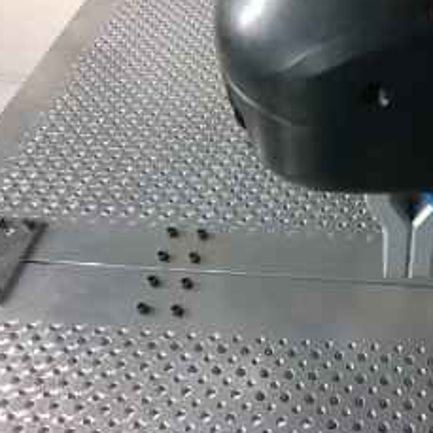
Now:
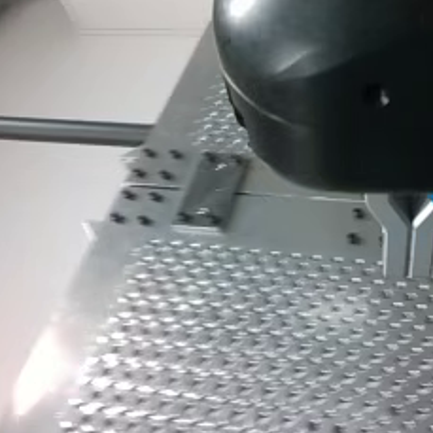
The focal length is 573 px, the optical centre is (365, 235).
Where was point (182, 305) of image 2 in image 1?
out of view
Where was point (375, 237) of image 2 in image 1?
[168, 307]
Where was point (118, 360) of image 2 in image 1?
out of view
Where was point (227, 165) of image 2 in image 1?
[17, 231]
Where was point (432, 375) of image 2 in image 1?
out of view
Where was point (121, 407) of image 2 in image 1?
out of view
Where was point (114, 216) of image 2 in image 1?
out of view
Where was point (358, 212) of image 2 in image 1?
[153, 281]
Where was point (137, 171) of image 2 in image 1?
out of view
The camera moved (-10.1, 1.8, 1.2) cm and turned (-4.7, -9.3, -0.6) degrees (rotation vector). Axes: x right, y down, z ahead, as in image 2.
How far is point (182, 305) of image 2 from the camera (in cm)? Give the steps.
Same point in image 1: out of view, so can't triangulate
Depth by eye ~ 50.7 cm
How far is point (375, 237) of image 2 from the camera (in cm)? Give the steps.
Same point in image 1: (168, 307)
Lens distortion: small
Corrected for the turn = (168, 307) rotated by (4.7, 9.3, 0.6) degrees = (268, 256)
Shift in x = 268 - 375 = -107 px
Pixels from centre = 268 - 365 = -97 px
Depth = (focal length * move right - pixels from centre * move ahead) / shift = (573 * (-10.1) - (-97) * 1.2) / (-107) = (-5787.3 - (-116.4)) / (-107) = -5670.9 / (-107) = 53.0 cm
